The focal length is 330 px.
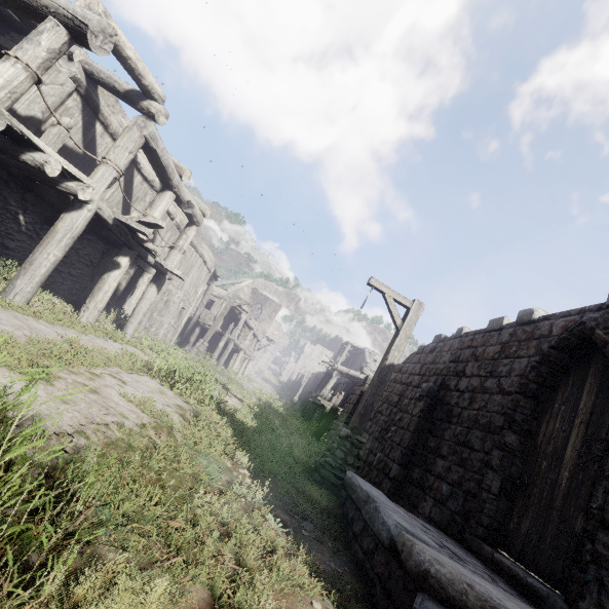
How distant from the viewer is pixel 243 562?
272 cm

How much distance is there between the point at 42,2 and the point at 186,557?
7721 mm

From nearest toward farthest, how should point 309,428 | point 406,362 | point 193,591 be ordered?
point 193,591, point 406,362, point 309,428

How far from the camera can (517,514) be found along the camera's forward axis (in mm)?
5689

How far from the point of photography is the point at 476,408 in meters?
7.47

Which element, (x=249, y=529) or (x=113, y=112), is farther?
(x=113, y=112)

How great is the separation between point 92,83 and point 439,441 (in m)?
12.2

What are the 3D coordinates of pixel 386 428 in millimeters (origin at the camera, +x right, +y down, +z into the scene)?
(2668, 4048, 10860)

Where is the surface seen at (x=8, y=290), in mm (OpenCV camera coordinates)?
(-5444, -267, 5924)

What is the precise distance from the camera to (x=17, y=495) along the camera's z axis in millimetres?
1654

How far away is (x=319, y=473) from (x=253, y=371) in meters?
47.9

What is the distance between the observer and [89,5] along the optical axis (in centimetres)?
530

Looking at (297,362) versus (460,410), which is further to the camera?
(297,362)

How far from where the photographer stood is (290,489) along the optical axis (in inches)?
208

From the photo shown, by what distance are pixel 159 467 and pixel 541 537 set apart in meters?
5.71

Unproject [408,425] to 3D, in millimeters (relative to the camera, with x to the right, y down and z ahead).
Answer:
(2837, 3321, 9147)

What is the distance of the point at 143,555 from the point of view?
2.17 m

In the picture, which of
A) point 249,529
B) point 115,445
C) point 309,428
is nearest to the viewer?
point 115,445

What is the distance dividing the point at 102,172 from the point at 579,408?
9.97 m

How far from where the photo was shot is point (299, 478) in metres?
6.28

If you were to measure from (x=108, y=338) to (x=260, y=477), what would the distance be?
509 centimetres

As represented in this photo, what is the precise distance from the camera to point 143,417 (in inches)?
144
